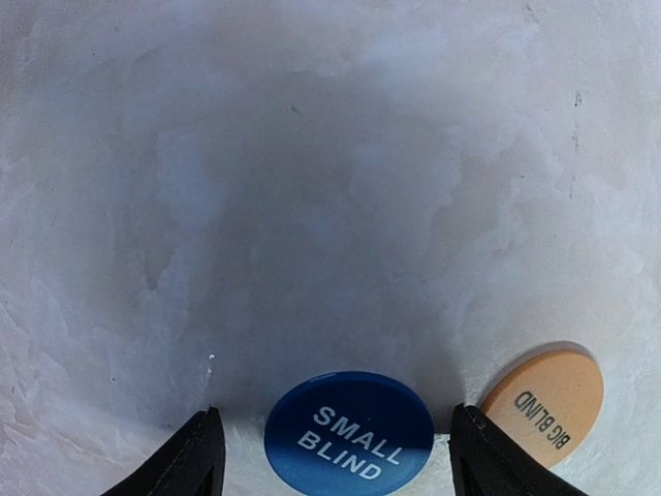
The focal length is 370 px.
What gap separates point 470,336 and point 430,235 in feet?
0.098

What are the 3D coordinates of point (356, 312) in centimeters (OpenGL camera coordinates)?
(0.6, -1.6, -9.0)

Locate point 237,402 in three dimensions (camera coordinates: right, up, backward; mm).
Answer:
(-27, -43, -94)

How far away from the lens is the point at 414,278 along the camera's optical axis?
88 mm

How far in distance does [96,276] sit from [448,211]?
0.097 m

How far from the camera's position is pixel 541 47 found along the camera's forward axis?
0.078m

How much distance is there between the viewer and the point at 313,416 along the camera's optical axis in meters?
0.090

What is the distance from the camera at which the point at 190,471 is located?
2.76 inches

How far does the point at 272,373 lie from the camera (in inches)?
3.65

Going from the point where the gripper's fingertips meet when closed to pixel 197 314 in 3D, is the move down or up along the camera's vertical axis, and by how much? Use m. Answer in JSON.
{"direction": "up", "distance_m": 0.034}

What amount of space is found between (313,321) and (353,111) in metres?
0.052

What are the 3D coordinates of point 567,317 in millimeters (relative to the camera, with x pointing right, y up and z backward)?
(69, -20, -90)

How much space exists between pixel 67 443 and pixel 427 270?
143mm

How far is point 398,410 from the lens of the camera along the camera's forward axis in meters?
0.091

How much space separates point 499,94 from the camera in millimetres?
80

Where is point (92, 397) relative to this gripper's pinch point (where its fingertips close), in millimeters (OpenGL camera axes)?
(-80, 2, -1)

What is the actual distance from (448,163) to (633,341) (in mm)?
91

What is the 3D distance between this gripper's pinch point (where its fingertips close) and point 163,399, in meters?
0.052

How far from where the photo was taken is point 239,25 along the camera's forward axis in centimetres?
7.8

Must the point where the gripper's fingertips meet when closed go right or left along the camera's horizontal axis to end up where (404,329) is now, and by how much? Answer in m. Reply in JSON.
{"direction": "right", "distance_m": 0.017}

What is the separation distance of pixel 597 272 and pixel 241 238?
0.101 m

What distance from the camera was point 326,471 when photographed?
93 millimetres
